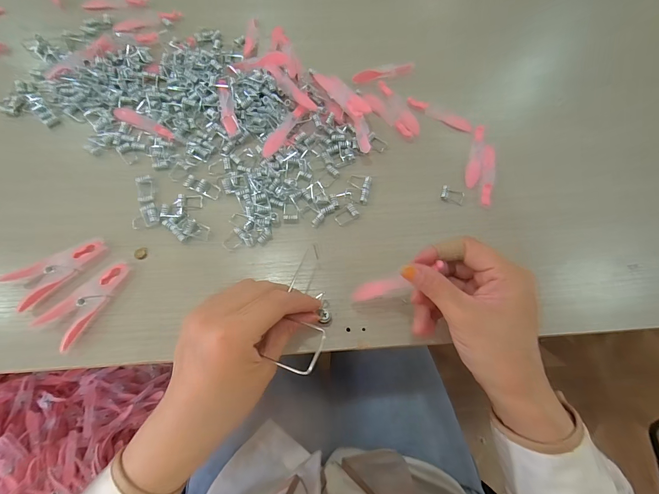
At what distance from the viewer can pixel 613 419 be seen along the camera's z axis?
0.963m

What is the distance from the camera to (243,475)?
0.378m

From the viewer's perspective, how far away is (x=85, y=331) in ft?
0.894

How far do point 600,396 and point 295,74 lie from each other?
1.232 m

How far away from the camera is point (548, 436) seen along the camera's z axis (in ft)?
0.713

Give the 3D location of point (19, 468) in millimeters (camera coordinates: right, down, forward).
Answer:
(-475, 339, 507)

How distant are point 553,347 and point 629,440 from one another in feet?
0.945

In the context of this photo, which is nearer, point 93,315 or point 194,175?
point 93,315

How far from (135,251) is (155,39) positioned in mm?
255

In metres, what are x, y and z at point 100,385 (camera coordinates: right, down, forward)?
(-0.404, 0.243, 0.582)

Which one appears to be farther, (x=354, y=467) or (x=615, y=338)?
(x=615, y=338)

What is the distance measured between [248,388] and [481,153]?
1.047 feet

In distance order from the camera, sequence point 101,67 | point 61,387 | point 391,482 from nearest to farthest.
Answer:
point 391,482, point 101,67, point 61,387

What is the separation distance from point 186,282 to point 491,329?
247 mm

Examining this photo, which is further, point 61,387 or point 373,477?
point 61,387

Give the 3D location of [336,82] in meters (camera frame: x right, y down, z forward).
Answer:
(0.008, -0.179, 0.361)

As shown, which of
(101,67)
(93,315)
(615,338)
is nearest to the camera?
(93,315)

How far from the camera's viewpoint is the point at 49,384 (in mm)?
604

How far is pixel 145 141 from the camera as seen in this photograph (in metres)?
0.337

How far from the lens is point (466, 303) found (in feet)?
0.733

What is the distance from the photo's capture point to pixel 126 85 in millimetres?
359

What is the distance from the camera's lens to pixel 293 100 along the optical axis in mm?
353

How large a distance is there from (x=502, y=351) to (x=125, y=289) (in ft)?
0.983
